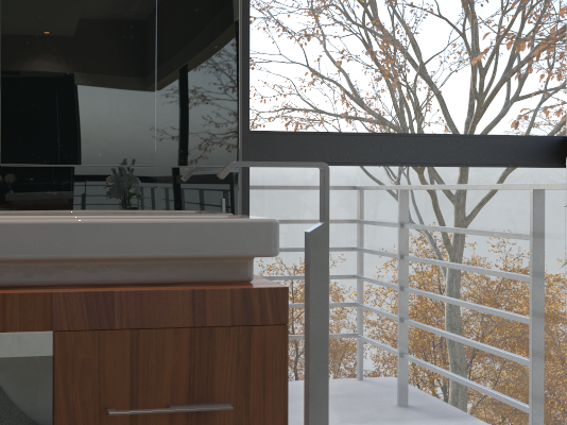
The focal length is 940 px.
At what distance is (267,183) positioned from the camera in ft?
16.5

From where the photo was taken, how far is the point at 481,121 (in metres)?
5.38

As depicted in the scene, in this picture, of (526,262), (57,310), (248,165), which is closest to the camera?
(57,310)

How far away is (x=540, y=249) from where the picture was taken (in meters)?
7.73

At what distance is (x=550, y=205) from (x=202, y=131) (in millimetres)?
3430

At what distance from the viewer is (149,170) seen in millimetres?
2452

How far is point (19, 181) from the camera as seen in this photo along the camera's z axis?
93.1 inches

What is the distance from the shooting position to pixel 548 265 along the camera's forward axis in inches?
212

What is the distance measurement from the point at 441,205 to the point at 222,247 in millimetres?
3209

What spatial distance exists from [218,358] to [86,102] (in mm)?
782

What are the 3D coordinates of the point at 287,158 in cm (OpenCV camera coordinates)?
(1, -15, 258)

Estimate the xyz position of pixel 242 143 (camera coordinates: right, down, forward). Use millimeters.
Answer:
(-111, -185, 2540)

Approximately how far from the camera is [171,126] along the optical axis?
247 centimetres

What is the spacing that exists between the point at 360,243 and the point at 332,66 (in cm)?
355

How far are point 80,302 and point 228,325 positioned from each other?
324 millimetres

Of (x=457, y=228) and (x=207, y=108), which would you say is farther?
(x=457, y=228)

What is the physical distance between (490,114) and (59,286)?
3.84 m

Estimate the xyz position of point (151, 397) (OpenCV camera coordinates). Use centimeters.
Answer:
(-28, 40, 200)

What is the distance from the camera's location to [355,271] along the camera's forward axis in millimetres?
5148

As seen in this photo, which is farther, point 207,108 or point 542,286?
point 542,286

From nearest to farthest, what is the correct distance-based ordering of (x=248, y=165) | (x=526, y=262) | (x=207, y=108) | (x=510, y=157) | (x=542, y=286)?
1. (x=248, y=165)
2. (x=207, y=108)
3. (x=510, y=157)
4. (x=526, y=262)
5. (x=542, y=286)

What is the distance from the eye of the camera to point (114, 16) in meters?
2.40

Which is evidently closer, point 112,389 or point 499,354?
point 112,389
